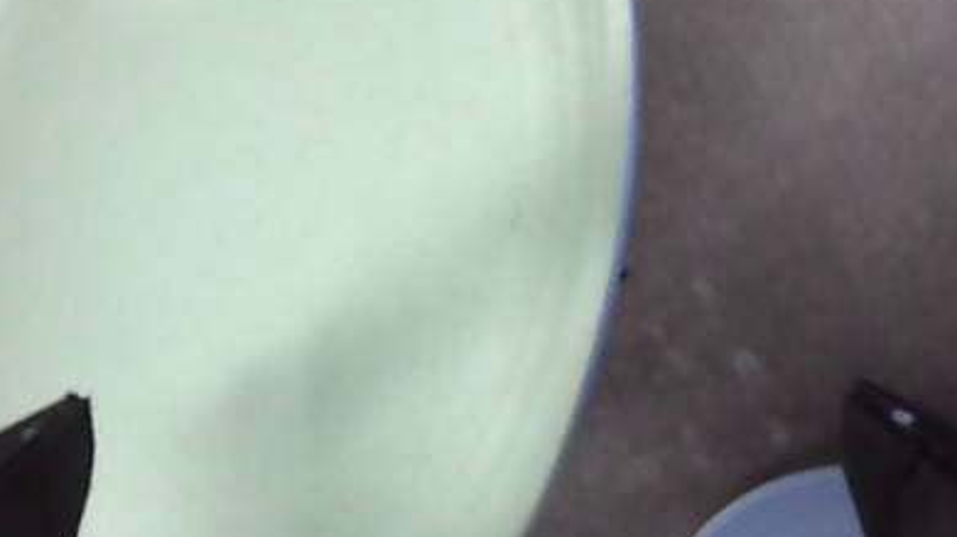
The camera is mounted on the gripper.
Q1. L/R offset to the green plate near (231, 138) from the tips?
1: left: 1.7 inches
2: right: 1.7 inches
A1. 1: left: 1.7 inches

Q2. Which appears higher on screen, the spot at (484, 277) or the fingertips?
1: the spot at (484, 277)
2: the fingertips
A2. 1: the spot at (484, 277)

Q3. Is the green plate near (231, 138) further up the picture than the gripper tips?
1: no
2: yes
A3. 2: yes

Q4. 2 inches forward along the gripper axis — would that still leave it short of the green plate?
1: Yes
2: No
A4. 1: Yes

